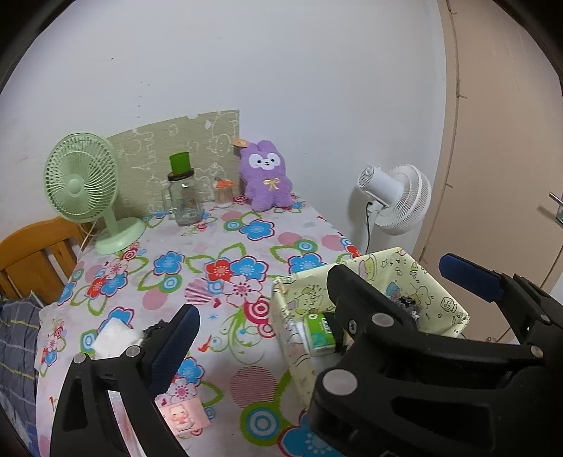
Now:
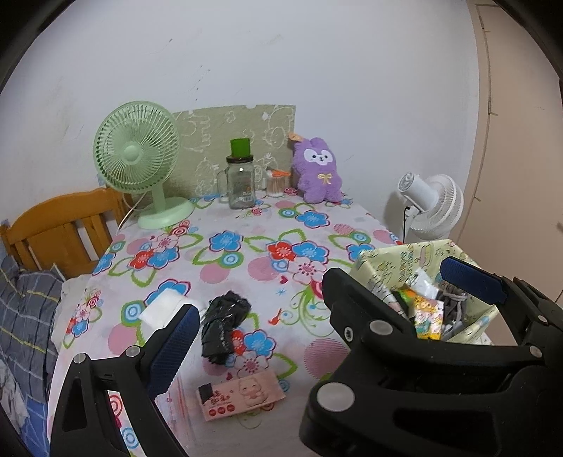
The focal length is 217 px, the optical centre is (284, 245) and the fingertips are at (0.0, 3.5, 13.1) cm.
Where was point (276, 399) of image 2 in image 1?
[202, 426]
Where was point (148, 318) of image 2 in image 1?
[98, 347]
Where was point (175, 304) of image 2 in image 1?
[117, 334]
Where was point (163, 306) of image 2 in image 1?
[108, 336]
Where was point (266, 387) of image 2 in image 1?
[193, 414]
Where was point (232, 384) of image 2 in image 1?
[165, 409]
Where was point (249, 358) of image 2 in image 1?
[180, 385]
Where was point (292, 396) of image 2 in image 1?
[218, 423]
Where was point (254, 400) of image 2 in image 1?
[183, 425]
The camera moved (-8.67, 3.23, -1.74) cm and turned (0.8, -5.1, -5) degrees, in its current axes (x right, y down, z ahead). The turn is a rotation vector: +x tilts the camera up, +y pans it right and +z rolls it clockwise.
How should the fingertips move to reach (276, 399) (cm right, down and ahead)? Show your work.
In image 1: (202, 426)
Lens distortion: too large to triangulate
Depth by eye: about 19.0 cm
Right of the camera: about -0.8 cm
Down from the camera: about 16.5 cm
Offset = (right, down, depth) - fingertips = (-0.8, 16.5, 19.0) - (0.0, 3.5, 13.1) = (-0.8, 13.0, 5.9) cm
Between the fingers? no
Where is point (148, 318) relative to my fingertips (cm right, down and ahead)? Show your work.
In image 1: (98, 347)
Lens distortion: too large to triangulate
Depth by eye: about 25.3 cm
Right of the camera: about -19.3 cm
Down from the camera: about 10.4 cm
Offset = (right, down, depth) - fingertips = (-19.3, 10.4, 25.3) - (0.0, 3.5, 13.1) = (-19.3, 6.9, 12.2) cm
Between the fingers? no
